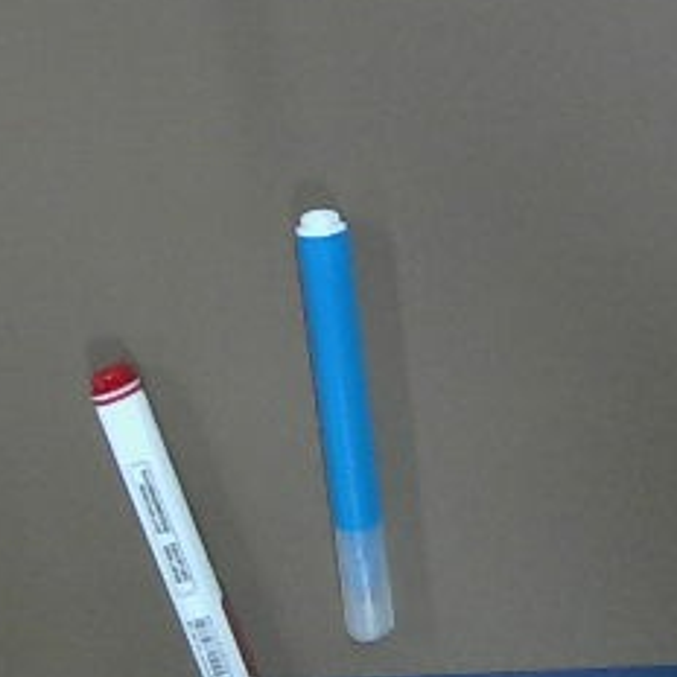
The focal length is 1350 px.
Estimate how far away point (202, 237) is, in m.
0.405
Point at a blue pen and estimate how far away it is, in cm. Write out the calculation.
Position in the image: (325, 261)
Edges: (319, 210), (369, 639)
Size in the image = √((369 − 319)² + (639 − 210)²) = 432 px
Actual size ≈ 13.5 cm
Distance = focal length × actual size / size in the image = 1350 × 13.5 / 432 = 42.2 cm
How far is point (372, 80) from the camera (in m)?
0.391
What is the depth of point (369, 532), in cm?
40.4
